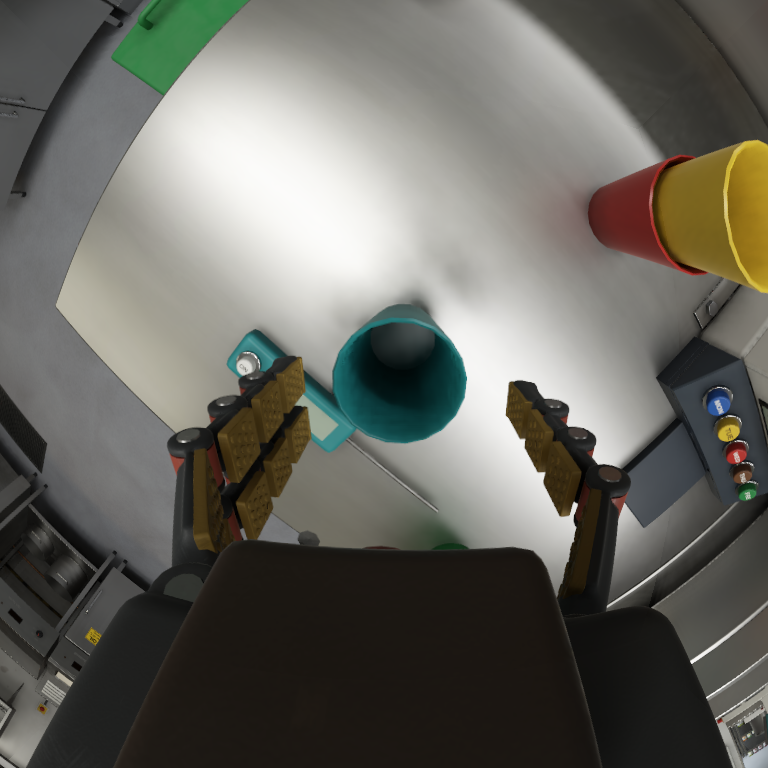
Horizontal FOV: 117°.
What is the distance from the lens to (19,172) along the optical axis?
1.002m

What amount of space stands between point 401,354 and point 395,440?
0.329 ft

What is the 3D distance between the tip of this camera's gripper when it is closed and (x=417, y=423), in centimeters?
6.2

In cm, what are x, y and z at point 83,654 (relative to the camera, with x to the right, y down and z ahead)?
(-158.9, 143.1, 116.4)

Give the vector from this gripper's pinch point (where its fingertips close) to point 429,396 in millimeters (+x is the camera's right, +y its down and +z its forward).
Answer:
(20, -4, 80)

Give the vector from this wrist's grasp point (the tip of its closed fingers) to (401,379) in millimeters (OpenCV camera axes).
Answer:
(3, -15, 119)

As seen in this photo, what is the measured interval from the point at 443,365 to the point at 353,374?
0.062m

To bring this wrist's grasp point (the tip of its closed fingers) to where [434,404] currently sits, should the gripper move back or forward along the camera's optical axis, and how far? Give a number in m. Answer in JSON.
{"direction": "forward", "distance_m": 0.068}

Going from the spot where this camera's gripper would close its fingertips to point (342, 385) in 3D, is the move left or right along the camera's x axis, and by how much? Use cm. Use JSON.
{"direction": "left", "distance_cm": 3.4}

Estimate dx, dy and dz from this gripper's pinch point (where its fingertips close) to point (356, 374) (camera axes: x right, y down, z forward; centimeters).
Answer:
(-2.8, -1.8, 7.8)

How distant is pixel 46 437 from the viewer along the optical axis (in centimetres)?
153.7

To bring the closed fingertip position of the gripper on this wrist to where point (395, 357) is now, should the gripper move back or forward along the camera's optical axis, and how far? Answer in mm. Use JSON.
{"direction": "forward", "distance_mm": 132}

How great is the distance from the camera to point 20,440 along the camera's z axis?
62.31 inches

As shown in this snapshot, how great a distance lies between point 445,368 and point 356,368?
59 mm

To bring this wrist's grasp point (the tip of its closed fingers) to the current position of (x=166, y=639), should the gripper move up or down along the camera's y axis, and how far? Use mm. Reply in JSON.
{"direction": "down", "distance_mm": 24}

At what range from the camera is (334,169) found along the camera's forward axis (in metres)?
0.251

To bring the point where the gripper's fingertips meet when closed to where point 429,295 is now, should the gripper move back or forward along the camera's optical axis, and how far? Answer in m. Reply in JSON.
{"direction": "forward", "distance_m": 0.115}

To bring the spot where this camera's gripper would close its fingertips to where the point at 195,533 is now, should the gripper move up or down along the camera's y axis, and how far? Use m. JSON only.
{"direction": "down", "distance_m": 0.018}

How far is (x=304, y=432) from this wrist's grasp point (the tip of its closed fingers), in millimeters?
51

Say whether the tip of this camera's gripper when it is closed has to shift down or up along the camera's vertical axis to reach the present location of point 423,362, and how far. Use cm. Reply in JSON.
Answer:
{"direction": "up", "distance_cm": 2.9}
